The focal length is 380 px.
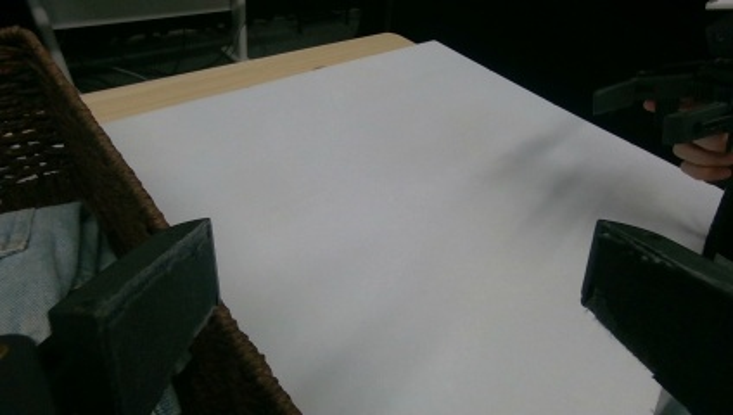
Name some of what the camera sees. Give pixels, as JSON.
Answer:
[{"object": "basket wall", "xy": [104, 173]}]

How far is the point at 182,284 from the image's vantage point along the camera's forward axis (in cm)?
7.2

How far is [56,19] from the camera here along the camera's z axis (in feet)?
4.265

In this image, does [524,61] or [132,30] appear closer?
[524,61]

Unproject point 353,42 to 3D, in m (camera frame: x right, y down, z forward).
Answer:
(-0.024, -0.302, 0.683)

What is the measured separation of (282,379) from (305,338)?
3.1cm

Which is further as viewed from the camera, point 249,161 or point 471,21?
point 471,21

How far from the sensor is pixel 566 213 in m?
0.411

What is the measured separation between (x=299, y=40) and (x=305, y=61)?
179.8 cm

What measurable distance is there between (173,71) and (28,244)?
70.13 inches

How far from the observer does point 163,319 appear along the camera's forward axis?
0.214 ft

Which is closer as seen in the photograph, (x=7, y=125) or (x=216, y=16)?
(x=7, y=125)

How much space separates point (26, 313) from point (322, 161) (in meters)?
0.268

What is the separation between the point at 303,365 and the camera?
0.243 metres

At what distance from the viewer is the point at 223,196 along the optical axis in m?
0.332

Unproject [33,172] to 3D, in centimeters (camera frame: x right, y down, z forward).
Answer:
(-25.8, -2.8, 28.9)

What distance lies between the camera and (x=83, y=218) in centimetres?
23.7

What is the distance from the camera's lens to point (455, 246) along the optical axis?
0.344 meters
